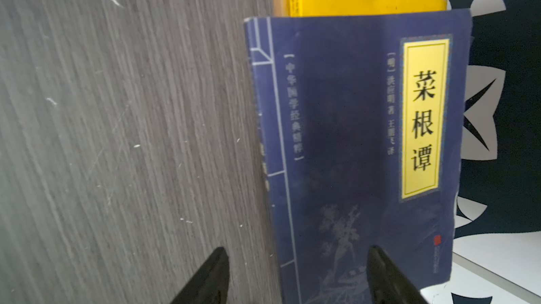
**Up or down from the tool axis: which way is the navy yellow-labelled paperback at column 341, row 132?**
Up

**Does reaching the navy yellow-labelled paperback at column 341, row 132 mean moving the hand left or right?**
Right

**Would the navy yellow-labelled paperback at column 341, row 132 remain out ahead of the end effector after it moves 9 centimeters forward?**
No

